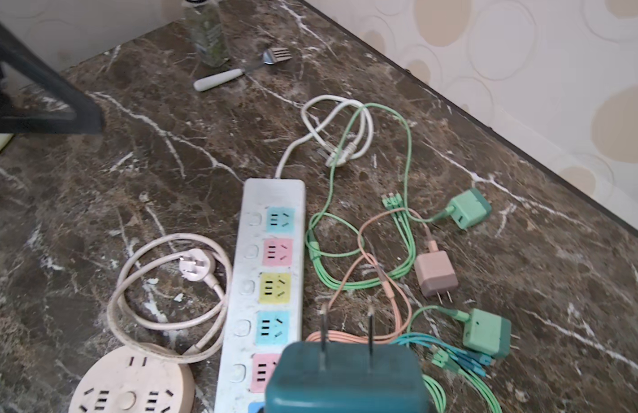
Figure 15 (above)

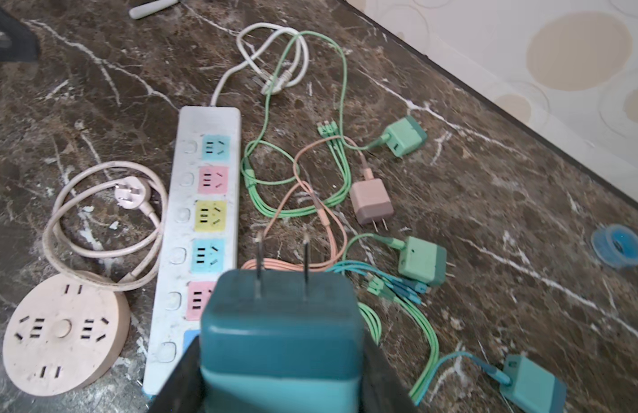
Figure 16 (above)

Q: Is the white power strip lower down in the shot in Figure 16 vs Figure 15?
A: No
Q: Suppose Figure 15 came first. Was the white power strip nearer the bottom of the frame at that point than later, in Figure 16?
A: Yes
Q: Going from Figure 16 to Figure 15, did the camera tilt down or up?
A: Up
